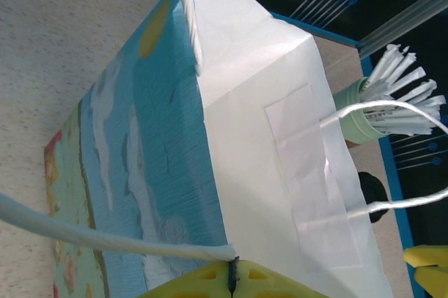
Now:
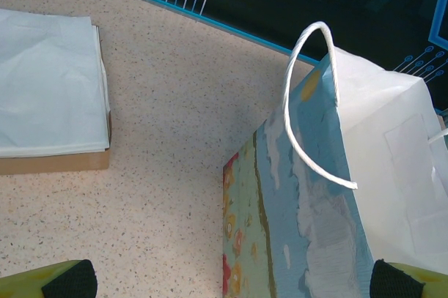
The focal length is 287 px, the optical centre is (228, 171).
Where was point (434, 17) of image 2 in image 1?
out of view
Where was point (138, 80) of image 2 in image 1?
out of view
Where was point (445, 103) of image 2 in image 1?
[360, 33]
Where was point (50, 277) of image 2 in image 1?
on the gripper
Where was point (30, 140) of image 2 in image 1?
out of view
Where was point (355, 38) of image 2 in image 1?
out of view
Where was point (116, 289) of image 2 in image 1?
out of view
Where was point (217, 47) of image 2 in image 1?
out of view
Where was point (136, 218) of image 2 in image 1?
out of view
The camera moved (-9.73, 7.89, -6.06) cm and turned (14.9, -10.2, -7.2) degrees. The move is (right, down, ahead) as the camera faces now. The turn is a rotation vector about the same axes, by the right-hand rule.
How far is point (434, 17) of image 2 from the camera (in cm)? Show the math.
Match in image 1: out of view, so can't triangulate
Depth ≈ 59.6 cm
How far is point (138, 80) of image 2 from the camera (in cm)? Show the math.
Match in image 1: out of view, so can't triangulate
Depth ≈ 47.2 cm
